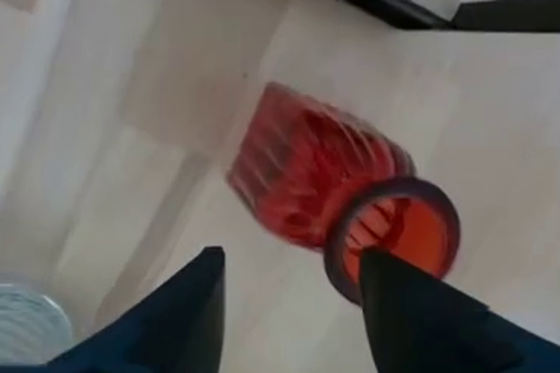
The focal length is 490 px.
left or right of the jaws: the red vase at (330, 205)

right

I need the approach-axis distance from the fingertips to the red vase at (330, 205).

0.039 metres

